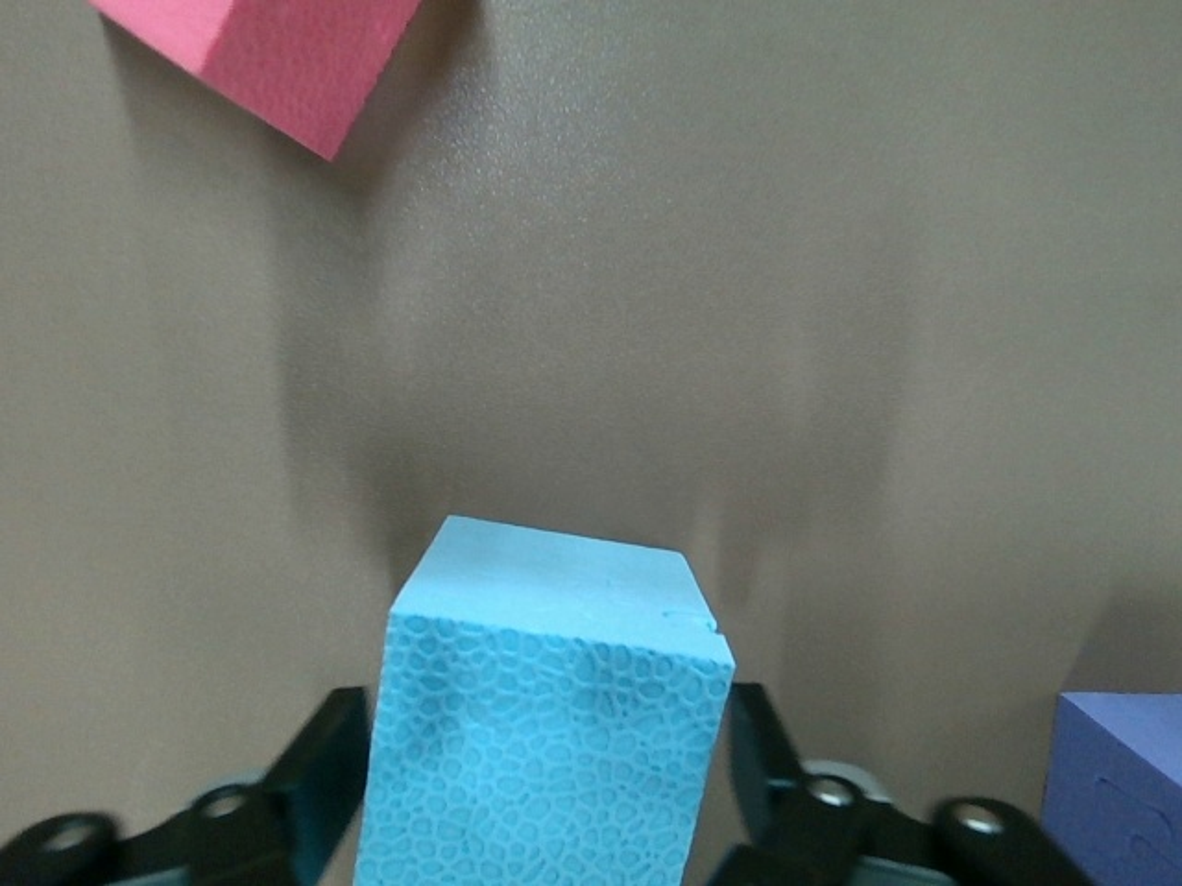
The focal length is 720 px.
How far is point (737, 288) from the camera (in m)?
0.17
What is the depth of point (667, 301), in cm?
17.0
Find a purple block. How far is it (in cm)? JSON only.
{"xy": [1114, 783], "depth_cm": 16.9}
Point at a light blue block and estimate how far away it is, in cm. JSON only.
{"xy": [560, 665], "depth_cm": 11.6}
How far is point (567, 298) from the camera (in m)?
0.17
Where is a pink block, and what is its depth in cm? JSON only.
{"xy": [301, 63], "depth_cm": 12.8}
